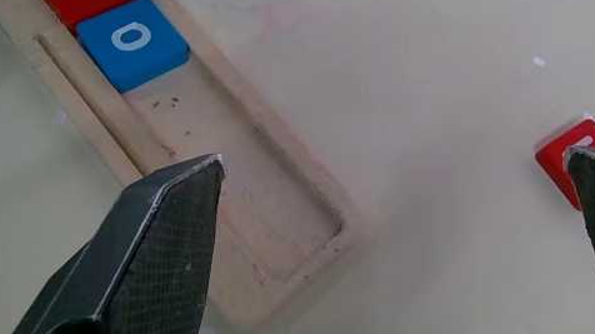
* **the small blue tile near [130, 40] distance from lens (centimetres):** 19.1
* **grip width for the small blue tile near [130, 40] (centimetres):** 3.2
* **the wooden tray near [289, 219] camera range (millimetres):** 173
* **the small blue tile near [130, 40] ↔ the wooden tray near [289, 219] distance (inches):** 3.7
